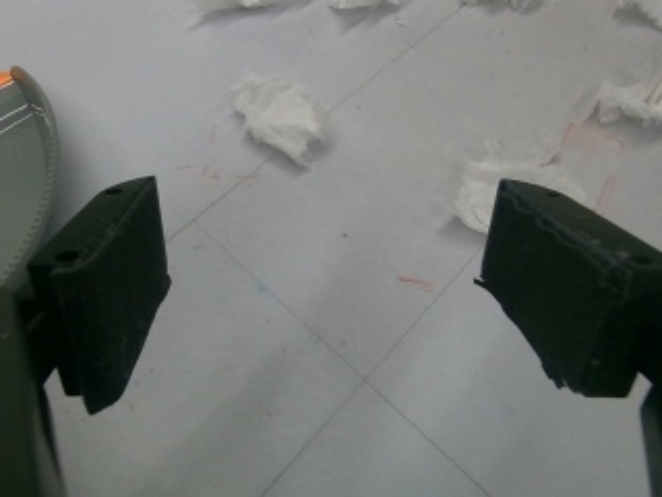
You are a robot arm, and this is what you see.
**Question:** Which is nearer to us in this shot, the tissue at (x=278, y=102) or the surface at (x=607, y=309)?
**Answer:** the surface at (x=607, y=309)

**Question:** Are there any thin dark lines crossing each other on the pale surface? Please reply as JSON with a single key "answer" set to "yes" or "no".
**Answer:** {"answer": "yes"}

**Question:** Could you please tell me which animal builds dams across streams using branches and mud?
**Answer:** The beaver

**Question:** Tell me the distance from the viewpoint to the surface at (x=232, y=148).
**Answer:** about 20.2 centimeters

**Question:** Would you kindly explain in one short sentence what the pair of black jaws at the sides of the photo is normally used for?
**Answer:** They are used to grip and pick up objects.

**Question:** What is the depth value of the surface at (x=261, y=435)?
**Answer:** about 14.4 centimeters

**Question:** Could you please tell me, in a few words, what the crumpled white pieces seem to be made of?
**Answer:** Thin, soft paper

